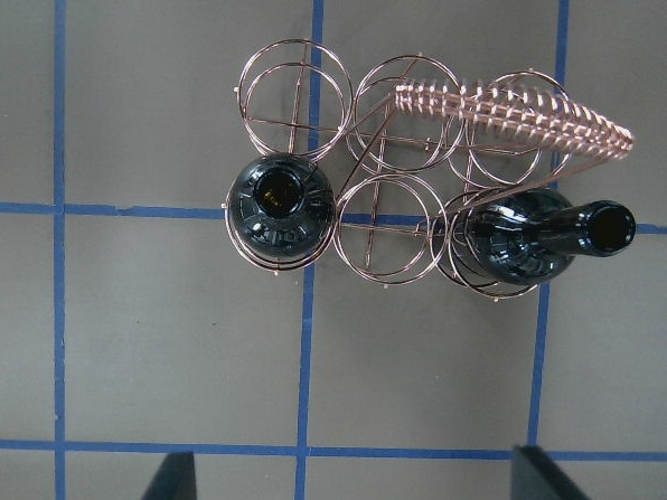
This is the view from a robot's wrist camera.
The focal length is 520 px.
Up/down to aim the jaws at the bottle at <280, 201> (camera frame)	up
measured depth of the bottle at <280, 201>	25.4 cm
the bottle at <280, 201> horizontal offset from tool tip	2.8 cm to the left
